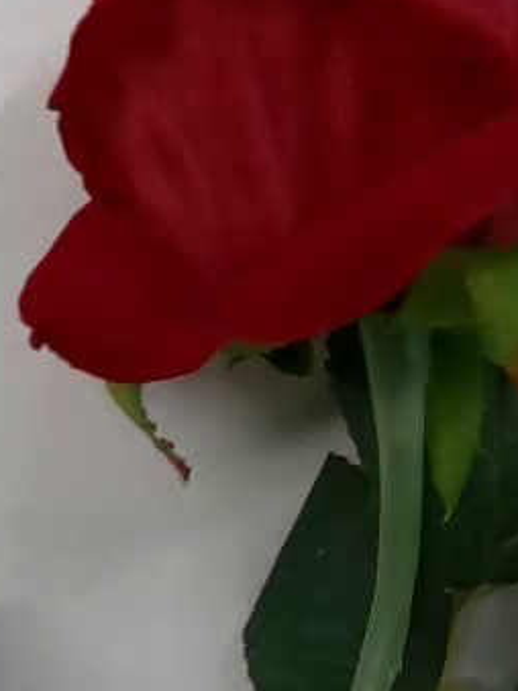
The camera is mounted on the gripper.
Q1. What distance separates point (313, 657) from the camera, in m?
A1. Roughly 0.124 m.

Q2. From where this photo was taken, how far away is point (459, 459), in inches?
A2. Roughly 4.1 in.

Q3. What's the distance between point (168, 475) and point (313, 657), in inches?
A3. Roughly 1.4 in.

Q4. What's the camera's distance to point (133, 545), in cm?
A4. Roughly 13.1 cm.

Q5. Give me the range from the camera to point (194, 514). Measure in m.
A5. Roughly 0.132 m.

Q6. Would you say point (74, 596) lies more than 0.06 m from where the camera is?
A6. Yes.

